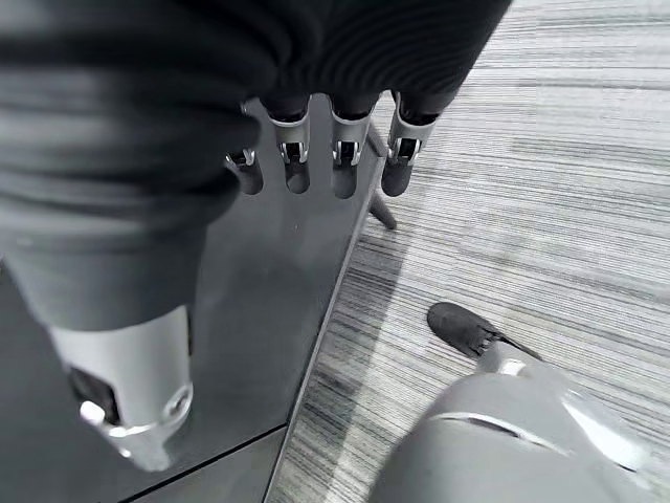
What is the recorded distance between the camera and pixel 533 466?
0.13 meters

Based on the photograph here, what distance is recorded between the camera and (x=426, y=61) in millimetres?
79

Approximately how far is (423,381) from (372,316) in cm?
14.8

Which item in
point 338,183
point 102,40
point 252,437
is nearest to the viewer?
point 102,40

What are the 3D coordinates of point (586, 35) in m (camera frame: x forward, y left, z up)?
(0.571, -0.468, 0.408)

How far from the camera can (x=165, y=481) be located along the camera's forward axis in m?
0.30

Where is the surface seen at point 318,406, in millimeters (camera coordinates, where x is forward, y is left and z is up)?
(669, 1, -278)

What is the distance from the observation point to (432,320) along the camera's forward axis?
58.6 cm

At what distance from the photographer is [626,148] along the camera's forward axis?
0.53m

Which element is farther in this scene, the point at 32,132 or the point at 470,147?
the point at 470,147

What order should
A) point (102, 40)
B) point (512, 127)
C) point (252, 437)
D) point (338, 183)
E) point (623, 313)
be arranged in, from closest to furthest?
point (102, 40)
point (338, 183)
point (252, 437)
point (623, 313)
point (512, 127)

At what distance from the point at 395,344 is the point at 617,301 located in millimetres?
341

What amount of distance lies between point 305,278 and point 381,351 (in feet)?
1.03

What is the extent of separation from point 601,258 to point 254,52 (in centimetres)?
63.9

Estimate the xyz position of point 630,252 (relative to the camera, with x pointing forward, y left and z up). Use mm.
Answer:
(501, -473, 25)

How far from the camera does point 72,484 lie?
225 millimetres

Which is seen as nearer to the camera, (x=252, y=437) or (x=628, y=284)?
(x=252, y=437)

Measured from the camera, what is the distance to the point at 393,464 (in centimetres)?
14.7

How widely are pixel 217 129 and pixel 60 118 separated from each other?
2.4 cm

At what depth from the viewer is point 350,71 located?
8.2 cm

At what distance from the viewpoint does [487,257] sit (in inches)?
22.66

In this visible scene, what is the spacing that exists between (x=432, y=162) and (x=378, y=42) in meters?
0.64
